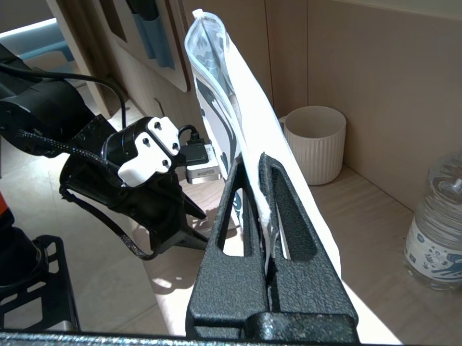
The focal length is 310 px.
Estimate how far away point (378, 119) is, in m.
0.417
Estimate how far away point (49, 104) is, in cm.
28.5
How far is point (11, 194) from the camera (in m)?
2.047
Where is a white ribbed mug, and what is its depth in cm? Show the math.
Pixel: (314, 123)
Edges: (305, 107), (337, 175)
Size in the image = sqrt((337 - 305)^2 + (175 - 107)^2) = 75 px
Actual size ≈ 12.0 cm
Distance = focal length * actual size / size in the image = 310 * 12.0 / 75 = 49.6 cm
